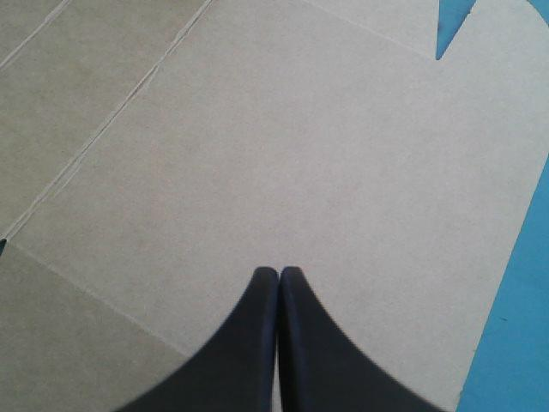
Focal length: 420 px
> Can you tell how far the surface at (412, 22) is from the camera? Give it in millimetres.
Roughly 349 mm.
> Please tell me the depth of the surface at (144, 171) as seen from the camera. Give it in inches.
Roughly 11.2 in from the viewpoint.
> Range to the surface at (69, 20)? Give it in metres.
Its depth is about 0.328 m.
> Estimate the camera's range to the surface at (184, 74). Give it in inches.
Its depth is about 12.4 in.
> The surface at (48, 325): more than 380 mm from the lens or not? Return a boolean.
false
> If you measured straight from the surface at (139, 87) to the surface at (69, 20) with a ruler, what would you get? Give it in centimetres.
Looks like 8.3 cm.
